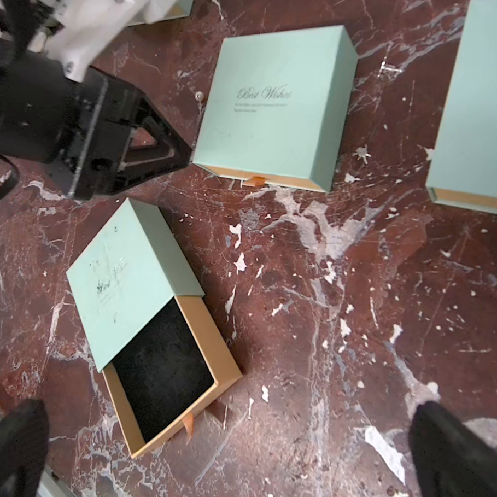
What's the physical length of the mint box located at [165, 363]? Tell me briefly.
Around 14.9 centimetres, longest side.
